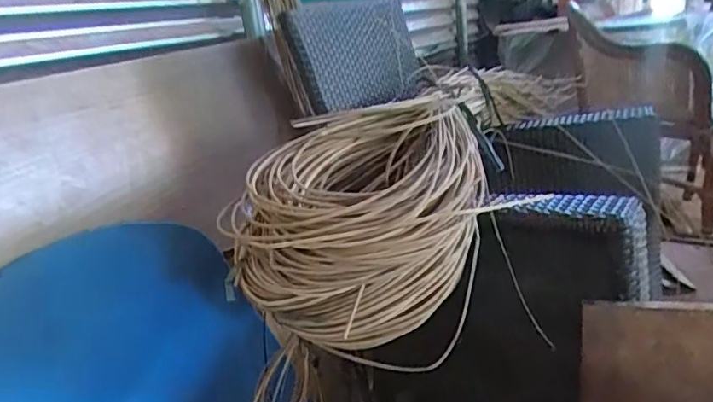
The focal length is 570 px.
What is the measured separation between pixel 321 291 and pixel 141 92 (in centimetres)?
42.9

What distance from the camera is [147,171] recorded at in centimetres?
91.3

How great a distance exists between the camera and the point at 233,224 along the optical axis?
61.5 centimetres

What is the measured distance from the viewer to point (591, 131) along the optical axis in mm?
1111

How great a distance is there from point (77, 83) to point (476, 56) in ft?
6.830

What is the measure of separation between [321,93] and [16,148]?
0.507 m

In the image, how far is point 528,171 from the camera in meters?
1.174

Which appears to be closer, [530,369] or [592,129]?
[530,369]

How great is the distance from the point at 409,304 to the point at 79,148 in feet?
1.662

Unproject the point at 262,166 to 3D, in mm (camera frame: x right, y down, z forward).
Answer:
(-110, -40, 670)

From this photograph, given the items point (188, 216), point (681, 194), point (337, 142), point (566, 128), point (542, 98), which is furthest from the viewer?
point (681, 194)

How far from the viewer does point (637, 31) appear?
212.6 centimetres

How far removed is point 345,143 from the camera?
733 millimetres

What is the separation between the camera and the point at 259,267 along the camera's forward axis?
639mm

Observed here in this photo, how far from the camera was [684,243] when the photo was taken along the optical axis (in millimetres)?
1658

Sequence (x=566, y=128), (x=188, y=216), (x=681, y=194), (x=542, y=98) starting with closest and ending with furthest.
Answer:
1. (x=188, y=216)
2. (x=566, y=128)
3. (x=542, y=98)
4. (x=681, y=194)

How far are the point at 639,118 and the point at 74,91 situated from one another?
0.990 meters

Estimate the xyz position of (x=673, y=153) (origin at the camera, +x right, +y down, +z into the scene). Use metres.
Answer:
(1.275, -0.192, 2.297)

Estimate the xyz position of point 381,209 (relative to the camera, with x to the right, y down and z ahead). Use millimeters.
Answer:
(25, 9, 572)

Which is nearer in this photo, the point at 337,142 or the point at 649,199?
the point at 337,142

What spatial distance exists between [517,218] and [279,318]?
340 millimetres

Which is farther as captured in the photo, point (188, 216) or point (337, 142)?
point (188, 216)

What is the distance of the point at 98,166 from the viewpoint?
2.674 feet
